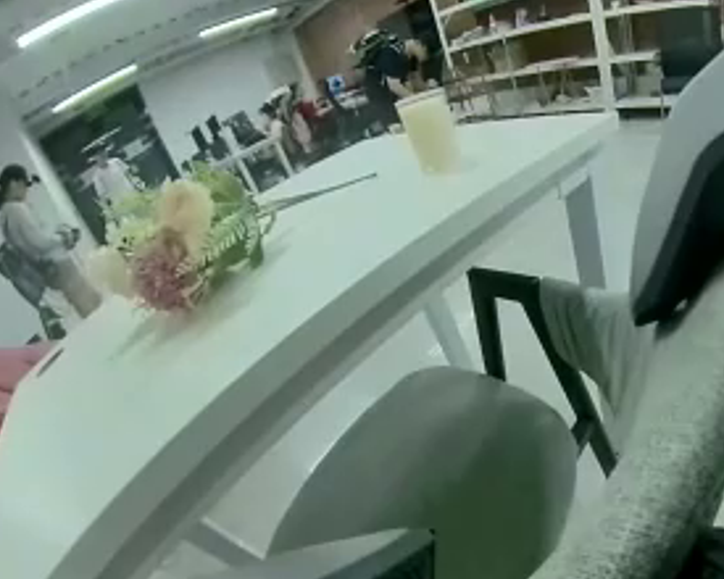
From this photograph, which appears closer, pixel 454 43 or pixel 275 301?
pixel 275 301

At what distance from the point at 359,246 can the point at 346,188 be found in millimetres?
225

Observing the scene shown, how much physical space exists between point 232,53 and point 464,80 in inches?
135.22

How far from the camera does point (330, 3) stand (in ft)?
17.823

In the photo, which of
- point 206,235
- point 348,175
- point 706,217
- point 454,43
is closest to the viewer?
point 706,217

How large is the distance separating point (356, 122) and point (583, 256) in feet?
15.030

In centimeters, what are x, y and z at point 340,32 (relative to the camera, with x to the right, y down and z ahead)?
(-54.6, -362.3, 558.1)

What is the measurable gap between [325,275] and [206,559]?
131.8cm

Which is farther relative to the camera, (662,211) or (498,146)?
(498,146)

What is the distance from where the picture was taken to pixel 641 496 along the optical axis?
0.058 meters

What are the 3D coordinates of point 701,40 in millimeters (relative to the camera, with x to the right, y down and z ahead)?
(2306, -2070, 2034)

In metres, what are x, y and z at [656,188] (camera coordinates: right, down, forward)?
(0.094, -0.038, 0.107)

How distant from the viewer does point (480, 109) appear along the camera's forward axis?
4.360 meters

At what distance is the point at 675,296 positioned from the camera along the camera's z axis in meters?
0.109

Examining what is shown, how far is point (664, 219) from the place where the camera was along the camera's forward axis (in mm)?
105

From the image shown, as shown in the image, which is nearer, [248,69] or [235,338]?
[235,338]

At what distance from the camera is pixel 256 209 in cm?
40.1

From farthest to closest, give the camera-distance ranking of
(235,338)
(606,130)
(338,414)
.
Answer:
(338,414) > (606,130) > (235,338)

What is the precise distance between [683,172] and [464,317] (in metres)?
1.499

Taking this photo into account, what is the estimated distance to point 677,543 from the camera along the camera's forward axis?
0.161ft

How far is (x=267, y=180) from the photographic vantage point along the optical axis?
206.06 inches

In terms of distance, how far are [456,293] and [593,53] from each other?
125.36 inches

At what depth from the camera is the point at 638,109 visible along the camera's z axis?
2.997 metres
